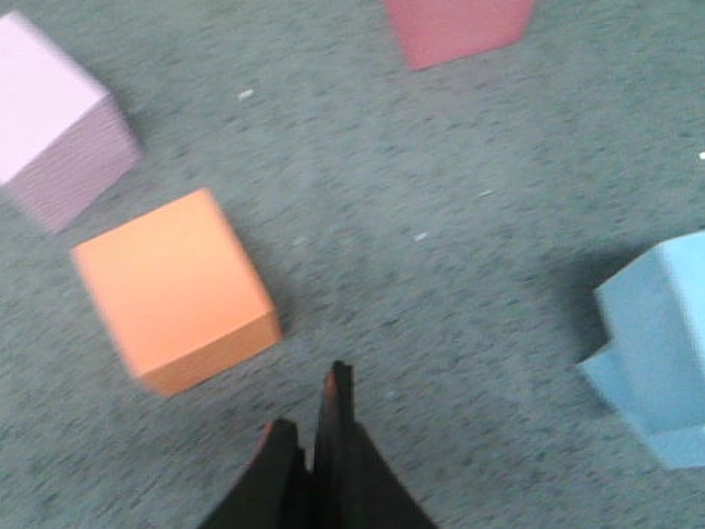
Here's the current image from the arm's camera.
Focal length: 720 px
- If you're looking at the light blue block at column 699, row 314 in the image and want to look at the smooth block at column 182, row 303 next, which way do you shift your gaze, right or left?
a: right
b: left
- b: left
- Suppose the light blue block at column 699, row 314 was accidentally set down in the smooth block at column 182, row 303's spot. To return it, should it go right or left in this view?
a: right
b: left
- a: right
